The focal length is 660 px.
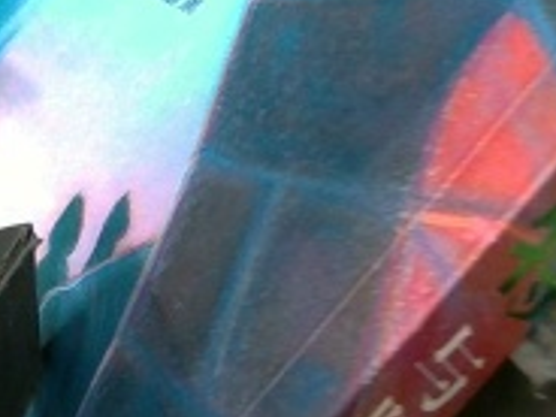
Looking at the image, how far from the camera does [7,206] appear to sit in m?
0.130

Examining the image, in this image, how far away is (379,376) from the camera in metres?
0.079

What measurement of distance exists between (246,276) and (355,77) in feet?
0.116

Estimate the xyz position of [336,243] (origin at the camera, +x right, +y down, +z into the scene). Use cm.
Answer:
(0.8, 0.5, 9.1)

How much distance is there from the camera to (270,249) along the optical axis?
3.76 inches

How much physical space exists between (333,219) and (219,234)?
2.0cm

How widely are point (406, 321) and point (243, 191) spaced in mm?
37

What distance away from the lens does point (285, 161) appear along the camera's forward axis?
4.11 inches

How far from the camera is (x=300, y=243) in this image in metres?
0.094

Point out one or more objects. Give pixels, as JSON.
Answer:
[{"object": "cover", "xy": [140, 170]}]

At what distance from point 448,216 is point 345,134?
0.071ft

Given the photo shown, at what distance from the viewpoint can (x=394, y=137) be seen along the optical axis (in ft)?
0.311

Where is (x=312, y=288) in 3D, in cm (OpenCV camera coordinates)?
(0.4, 1.1, 9.0)

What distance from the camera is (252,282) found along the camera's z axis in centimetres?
9.4

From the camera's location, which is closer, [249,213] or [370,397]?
[370,397]

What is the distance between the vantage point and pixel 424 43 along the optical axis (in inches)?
3.92
